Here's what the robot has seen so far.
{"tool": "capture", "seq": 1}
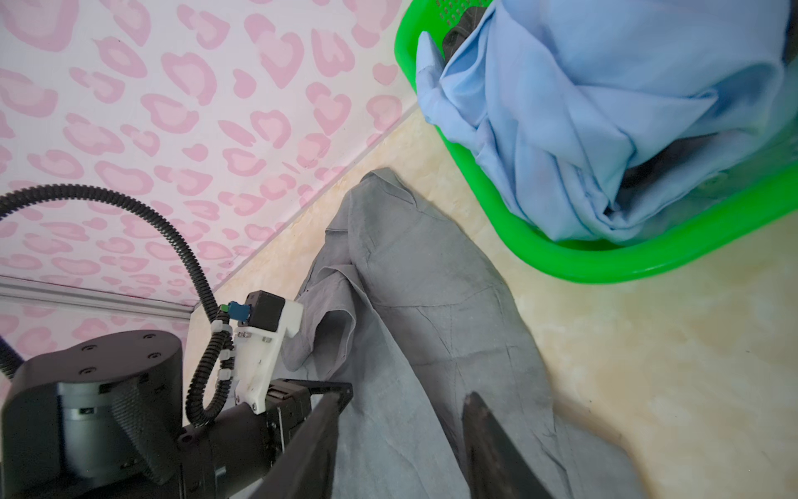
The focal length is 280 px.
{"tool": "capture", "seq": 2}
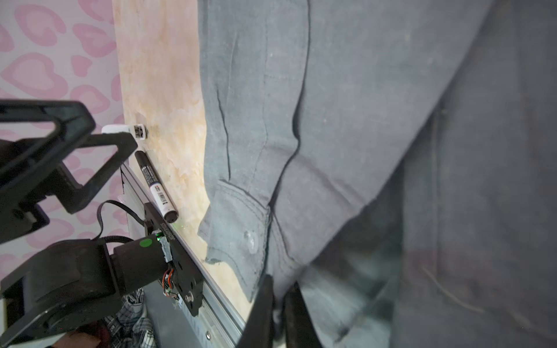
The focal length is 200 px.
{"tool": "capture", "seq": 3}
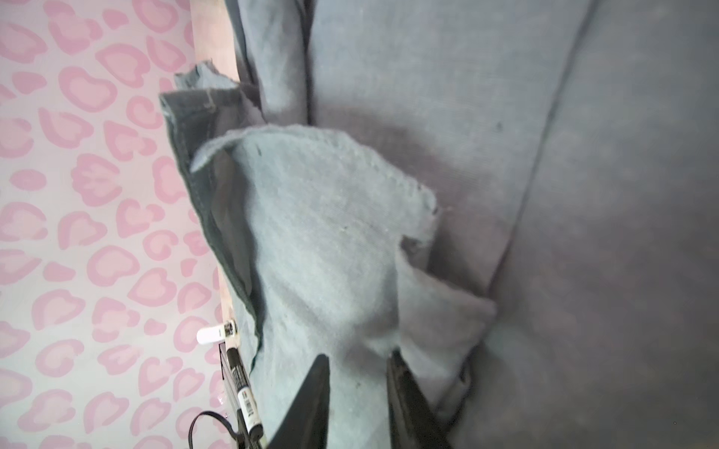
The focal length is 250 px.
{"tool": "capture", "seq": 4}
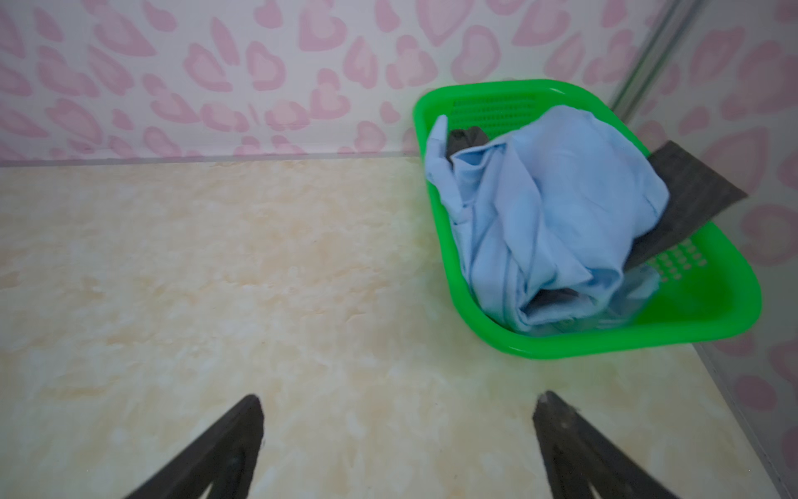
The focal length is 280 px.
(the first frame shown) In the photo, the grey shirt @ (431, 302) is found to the right of the gripper.
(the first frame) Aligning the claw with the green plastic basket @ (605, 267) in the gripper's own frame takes 11.3 cm right and 1.3 cm up.
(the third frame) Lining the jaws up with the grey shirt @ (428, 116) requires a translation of 2.1 cm right and 8.2 cm up.
